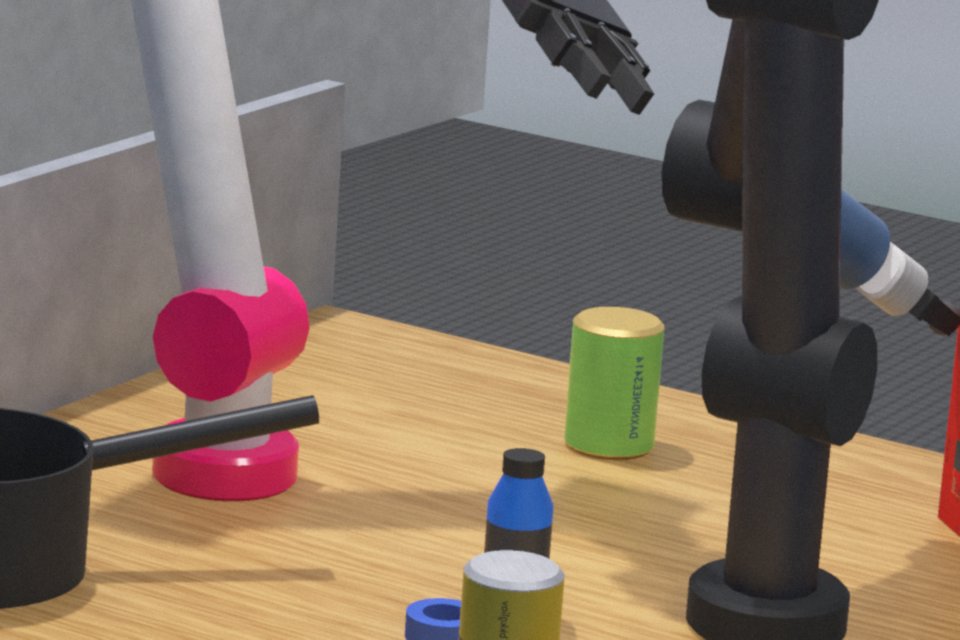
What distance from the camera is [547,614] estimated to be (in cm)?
242.1

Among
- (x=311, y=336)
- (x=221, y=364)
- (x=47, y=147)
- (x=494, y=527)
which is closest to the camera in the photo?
(x=494, y=527)

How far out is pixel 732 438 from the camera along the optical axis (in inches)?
122.36

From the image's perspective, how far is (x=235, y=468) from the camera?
286.7 centimetres

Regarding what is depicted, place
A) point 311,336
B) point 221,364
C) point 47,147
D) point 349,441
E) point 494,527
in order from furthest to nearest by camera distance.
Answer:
point 47,147, point 311,336, point 349,441, point 221,364, point 494,527

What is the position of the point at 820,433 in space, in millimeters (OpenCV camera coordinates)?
(237, 79, 2604)

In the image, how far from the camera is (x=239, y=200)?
2853 mm

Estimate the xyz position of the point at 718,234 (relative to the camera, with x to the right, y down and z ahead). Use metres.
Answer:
(0.461, -0.165, 7.229)

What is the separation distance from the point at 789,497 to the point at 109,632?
1.593 ft

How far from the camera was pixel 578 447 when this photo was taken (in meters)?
3.038

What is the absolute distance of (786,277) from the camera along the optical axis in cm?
257.2

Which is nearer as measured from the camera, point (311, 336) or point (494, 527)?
point (494, 527)

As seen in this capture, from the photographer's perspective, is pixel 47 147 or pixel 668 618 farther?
pixel 47 147

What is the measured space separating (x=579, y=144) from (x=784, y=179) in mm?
5309

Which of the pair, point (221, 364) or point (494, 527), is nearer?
point (494, 527)

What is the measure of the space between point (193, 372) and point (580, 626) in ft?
1.276

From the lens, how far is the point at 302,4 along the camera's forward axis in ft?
24.349

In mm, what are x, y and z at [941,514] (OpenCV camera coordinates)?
(363, 153, 2943)

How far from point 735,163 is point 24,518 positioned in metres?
0.561

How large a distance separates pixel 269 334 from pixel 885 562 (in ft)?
1.642

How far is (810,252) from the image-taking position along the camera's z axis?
8.415 ft

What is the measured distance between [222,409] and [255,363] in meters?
0.054

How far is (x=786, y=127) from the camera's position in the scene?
2.523m
